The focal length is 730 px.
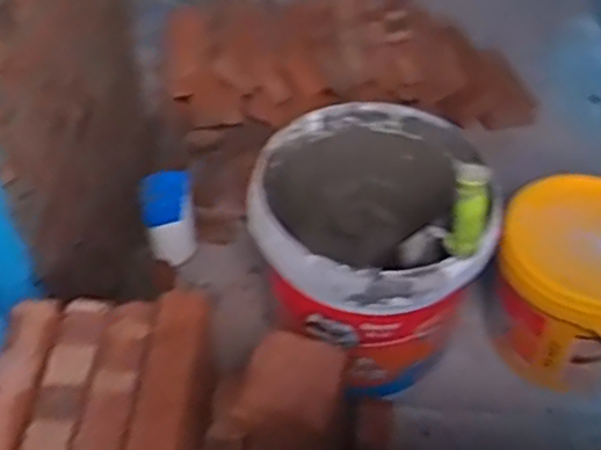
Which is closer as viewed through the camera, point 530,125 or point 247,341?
point 247,341

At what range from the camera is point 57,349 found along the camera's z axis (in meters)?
0.76

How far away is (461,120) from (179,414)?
3.341ft

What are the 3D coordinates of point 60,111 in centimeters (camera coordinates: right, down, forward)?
(-29.3, -13.9, 91.3)

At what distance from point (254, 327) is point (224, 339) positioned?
51mm

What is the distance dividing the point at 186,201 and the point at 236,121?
1.052ft

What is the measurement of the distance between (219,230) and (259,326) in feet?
0.72

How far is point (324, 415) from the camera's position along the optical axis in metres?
0.74

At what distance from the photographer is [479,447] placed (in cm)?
104.7

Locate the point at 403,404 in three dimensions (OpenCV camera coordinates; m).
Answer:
(0.151, 0.264, 1.072)

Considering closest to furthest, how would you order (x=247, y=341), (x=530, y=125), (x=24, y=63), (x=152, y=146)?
(x=24, y=63)
(x=247, y=341)
(x=152, y=146)
(x=530, y=125)

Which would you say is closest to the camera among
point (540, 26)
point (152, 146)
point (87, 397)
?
point (87, 397)

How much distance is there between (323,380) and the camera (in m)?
0.76

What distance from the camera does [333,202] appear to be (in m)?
1.16

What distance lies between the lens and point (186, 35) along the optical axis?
54.13 inches

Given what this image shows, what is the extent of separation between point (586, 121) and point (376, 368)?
895mm

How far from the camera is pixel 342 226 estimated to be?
1179 millimetres

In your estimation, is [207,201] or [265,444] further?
[207,201]

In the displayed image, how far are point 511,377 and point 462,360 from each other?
8.1 cm

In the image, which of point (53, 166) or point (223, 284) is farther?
point (223, 284)

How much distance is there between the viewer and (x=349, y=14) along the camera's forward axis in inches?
53.34

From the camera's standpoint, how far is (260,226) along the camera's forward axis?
2.964ft

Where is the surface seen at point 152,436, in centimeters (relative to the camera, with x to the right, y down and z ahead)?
(-13.8, 19.8, 68.9)
